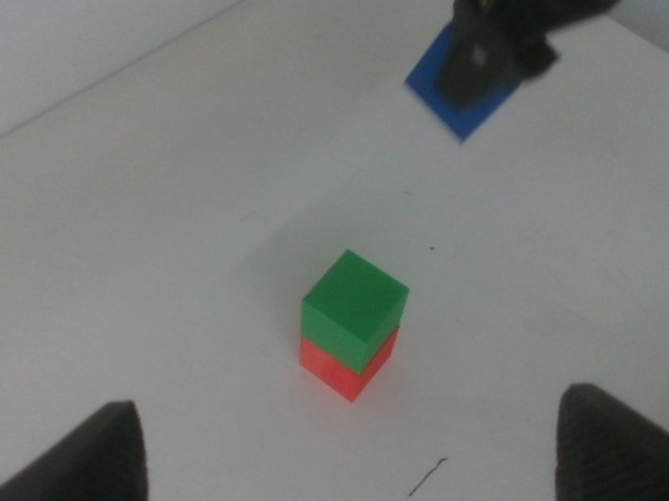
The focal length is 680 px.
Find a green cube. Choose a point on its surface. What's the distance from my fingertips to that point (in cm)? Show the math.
Where the fingertips would meet: at (362, 439), depth: about 11.9 cm
Green cube: at (352, 307), depth: about 42.6 cm
Forward = object depth - fingertip depth = 42.6 - 11.9 = 30.7 cm
Right of the fingertips: about 0.3 cm
Down from the fingertips: about -0.8 cm
Distance = sqrt(forward^2 + right^2 + down^2) = sqrt(30.7^2 + 0.3^2 + (-0.8)^2) = 30.7 cm
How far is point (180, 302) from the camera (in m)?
0.553
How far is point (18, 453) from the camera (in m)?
0.486
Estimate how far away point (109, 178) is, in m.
0.616
